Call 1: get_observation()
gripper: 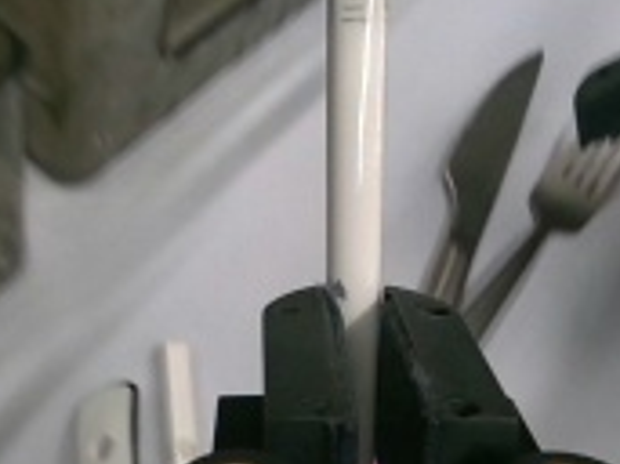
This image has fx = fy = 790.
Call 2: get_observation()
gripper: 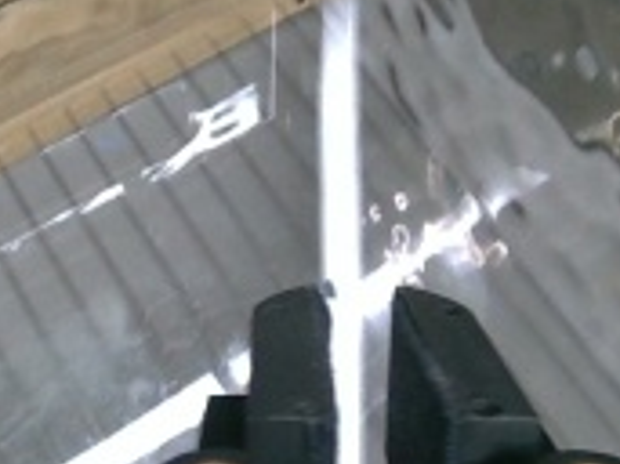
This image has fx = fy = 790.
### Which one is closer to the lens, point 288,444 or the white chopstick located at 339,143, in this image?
point 288,444

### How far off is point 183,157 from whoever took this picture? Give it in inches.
7.6

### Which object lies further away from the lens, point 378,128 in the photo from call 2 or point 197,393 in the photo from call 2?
point 378,128 in the photo from call 2

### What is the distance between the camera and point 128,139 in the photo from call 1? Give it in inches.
9.8

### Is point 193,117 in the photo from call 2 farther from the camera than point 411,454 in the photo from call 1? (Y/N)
Y

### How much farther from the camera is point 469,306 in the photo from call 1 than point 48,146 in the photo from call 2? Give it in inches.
2.3

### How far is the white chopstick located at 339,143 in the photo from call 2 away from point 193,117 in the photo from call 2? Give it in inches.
1.4

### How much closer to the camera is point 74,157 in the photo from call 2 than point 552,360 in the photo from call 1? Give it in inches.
2.3

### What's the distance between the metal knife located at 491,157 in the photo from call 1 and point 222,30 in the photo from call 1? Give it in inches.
4.2

